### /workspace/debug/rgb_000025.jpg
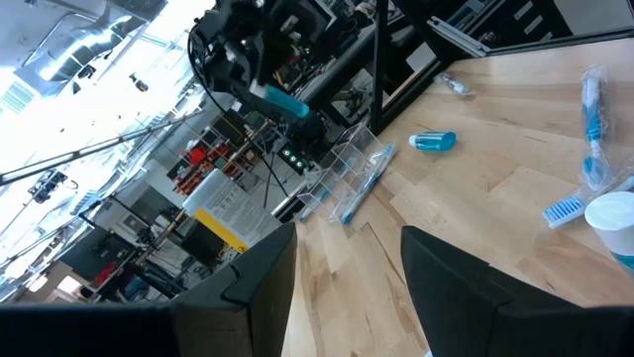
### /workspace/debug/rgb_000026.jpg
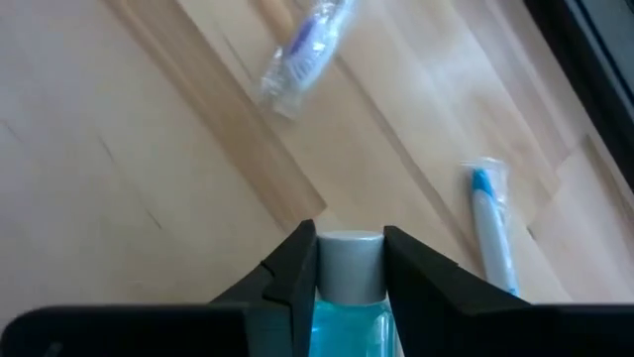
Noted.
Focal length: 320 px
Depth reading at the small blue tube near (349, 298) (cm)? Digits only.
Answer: 9
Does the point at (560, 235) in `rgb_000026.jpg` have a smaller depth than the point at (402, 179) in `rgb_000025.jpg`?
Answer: Yes.
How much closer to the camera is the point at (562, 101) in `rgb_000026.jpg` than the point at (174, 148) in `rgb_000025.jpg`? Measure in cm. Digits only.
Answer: 368
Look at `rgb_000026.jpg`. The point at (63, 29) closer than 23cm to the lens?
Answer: Yes.
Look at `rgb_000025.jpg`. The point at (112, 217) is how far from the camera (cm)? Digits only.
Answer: 360
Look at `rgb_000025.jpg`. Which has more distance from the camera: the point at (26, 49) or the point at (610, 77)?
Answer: point at (26, 49)
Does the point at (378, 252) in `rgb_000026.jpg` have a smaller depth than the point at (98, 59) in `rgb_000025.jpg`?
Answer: Yes.
